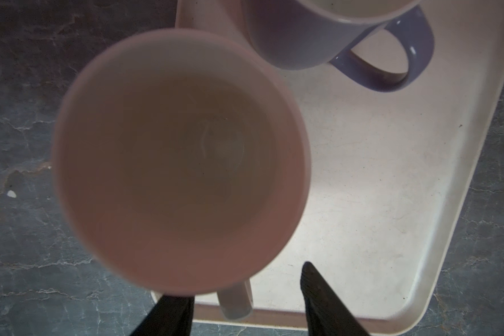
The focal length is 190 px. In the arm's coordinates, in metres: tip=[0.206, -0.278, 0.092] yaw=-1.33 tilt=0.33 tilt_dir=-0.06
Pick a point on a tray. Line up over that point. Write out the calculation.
Tray: at (376, 177)
Going straight down, the gripper lands at: (248, 272)
Error right in the image ≈ 0.127 m
Error up in the image ≈ 0.024 m
Image right, in the arm's axes = (cos(yaw), sin(yaw)) = (cos(-1.33), sin(-1.33)) = (0.238, -0.971)
Image up, in the arm's axes = (-sin(yaw), cos(yaw)) = (0.971, 0.238)
Move = error right × image right + error up × image up = 0.127 × (0.238, -0.971) + 0.024 × (0.971, 0.238) = (0.054, -0.118) m
New position = tip + move = (0.206, -0.278) + (0.054, -0.118) = (0.260, -0.396) m
Length of the move = √(0.054² + (-0.118)²) = 0.130 m
Lined up before the move (within 0.02 m)? 0.130 ≥ 0.02, so no
